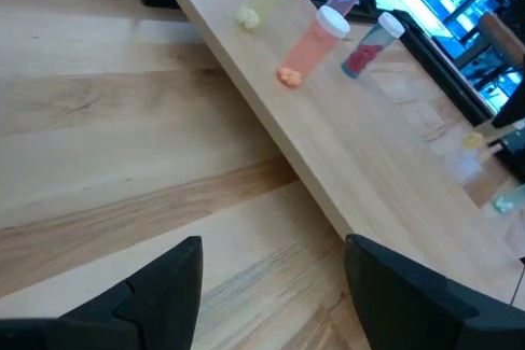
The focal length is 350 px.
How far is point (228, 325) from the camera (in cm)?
20.8
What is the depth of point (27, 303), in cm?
16.5
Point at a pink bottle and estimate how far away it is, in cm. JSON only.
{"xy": [328, 29], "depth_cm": 25.1}
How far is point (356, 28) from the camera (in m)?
0.578
